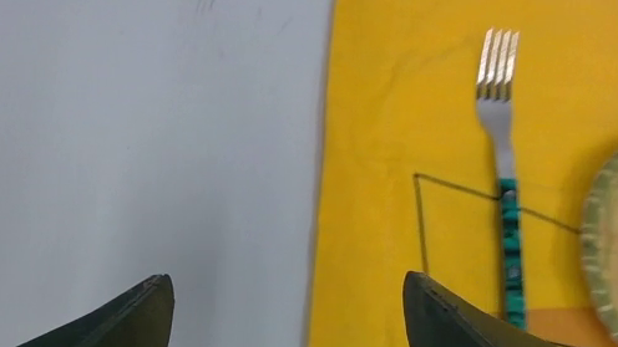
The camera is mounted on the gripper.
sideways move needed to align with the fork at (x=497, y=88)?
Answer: For the fork at (x=497, y=88): 13.9 centimeters right.
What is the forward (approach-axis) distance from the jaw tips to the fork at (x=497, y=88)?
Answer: 19.4 centimeters in the pointing direction.
